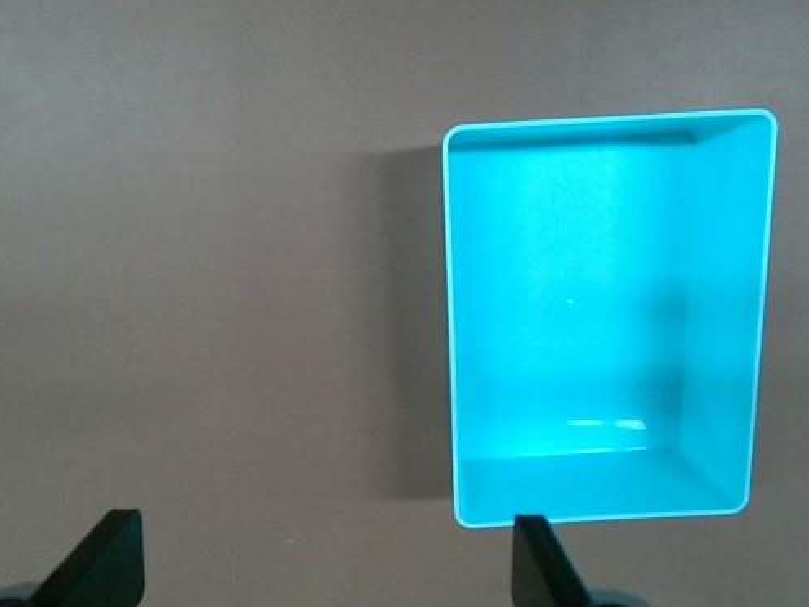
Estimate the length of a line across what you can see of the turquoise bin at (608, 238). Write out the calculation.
True span ≈ 25.3 cm
Edges: (449, 323), (761, 313)
Span in the image = √((761 − 449)² + (323 − 313)²) = 312 px
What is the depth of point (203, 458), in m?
0.618
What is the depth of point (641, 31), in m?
0.533
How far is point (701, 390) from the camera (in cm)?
57.3
